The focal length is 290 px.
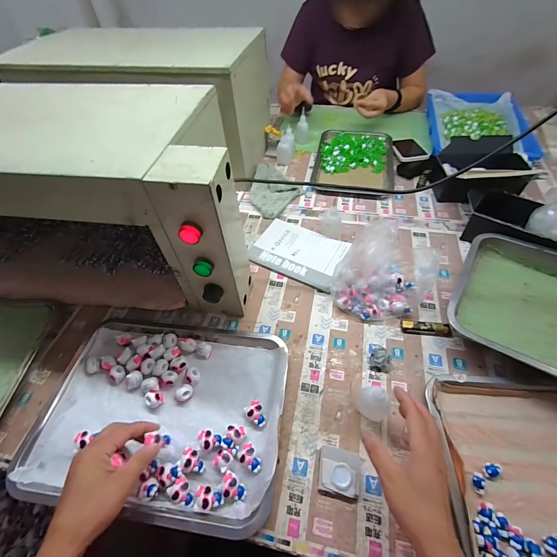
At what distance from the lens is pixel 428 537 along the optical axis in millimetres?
262

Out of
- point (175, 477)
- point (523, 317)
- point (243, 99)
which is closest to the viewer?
point (175, 477)

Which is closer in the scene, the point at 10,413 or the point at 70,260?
the point at 10,413

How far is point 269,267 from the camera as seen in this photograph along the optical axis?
0.60 m

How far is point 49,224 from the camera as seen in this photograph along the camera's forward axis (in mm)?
675

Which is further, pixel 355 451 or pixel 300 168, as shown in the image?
pixel 300 168

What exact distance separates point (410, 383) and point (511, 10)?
2.06 metres

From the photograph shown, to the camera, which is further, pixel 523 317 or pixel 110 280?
pixel 110 280

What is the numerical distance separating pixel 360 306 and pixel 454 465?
10.02 inches

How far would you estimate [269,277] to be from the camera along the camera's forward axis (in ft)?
1.92

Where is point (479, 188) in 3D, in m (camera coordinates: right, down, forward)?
(0.427, -0.191, 0.617)

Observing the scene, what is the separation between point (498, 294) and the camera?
20.78 inches

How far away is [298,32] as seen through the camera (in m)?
0.94

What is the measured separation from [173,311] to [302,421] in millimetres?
300

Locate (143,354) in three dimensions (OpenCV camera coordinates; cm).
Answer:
(-21.8, 12.3, 46.7)

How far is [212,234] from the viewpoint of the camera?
37.9cm

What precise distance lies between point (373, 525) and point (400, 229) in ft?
1.78

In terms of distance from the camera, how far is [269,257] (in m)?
0.61

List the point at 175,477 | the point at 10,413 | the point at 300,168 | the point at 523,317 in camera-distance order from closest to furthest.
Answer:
the point at 175,477
the point at 10,413
the point at 523,317
the point at 300,168

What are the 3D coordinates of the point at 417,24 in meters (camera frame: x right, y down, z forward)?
(0.403, -0.740, 0.843)

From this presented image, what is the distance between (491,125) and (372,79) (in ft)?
1.25

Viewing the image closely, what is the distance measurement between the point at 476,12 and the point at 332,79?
4.404 feet

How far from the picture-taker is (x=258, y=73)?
0.70 meters
